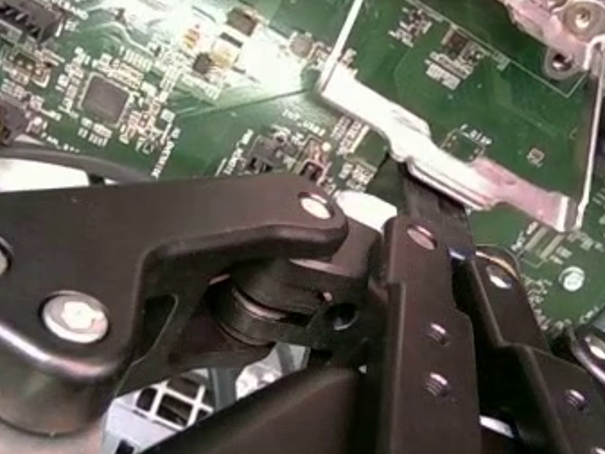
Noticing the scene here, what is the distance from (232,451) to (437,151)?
106 millimetres

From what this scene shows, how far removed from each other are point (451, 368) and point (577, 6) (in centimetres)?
12.0

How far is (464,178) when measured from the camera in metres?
0.155

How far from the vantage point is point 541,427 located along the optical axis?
86 mm

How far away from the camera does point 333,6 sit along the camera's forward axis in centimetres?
18.3

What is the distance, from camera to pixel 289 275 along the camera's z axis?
110 mm

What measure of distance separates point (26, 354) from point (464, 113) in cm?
15.1

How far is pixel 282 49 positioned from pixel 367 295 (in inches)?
3.92

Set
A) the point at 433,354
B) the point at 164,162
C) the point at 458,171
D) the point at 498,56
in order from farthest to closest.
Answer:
the point at 164,162, the point at 498,56, the point at 458,171, the point at 433,354

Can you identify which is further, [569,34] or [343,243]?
[569,34]

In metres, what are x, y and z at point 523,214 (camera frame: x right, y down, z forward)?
(0.065, -0.004, 0.206)

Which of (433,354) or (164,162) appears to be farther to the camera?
(164,162)

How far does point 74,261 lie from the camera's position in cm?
7.9

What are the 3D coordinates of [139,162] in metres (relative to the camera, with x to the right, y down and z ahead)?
(-0.047, -0.019, 0.211)

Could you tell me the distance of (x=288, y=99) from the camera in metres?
0.197

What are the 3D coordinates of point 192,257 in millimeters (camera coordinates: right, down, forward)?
(-14, 4, 94)

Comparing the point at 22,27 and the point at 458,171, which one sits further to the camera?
the point at 22,27

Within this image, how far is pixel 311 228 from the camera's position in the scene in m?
0.110

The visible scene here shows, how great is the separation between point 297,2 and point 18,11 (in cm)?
7.0

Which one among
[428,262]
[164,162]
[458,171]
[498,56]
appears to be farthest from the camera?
[164,162]

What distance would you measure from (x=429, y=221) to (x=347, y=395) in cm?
5.2

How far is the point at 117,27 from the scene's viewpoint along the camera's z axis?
192mm

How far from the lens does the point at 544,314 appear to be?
0.223 metres
